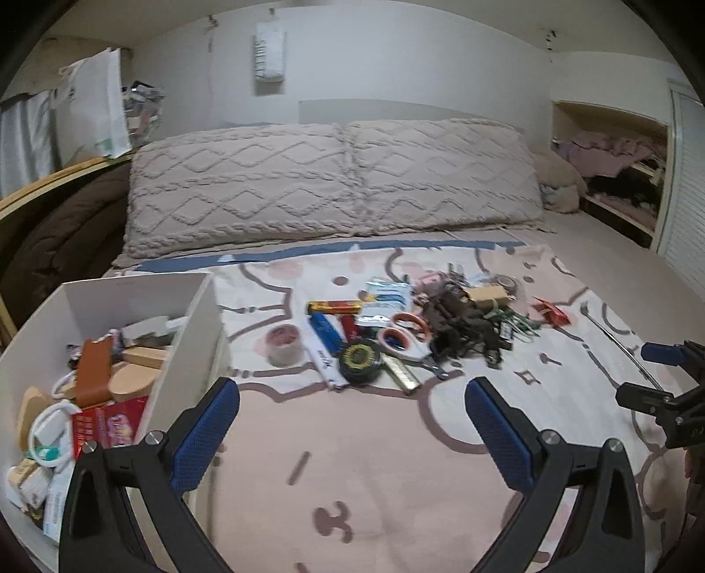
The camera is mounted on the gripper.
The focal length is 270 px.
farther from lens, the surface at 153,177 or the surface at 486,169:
The surface at 486,169.
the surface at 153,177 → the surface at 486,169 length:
0.969 metres.
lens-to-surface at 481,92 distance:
0.910 metres.
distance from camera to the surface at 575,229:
0.747 metres.
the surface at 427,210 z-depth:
0.678 metres.
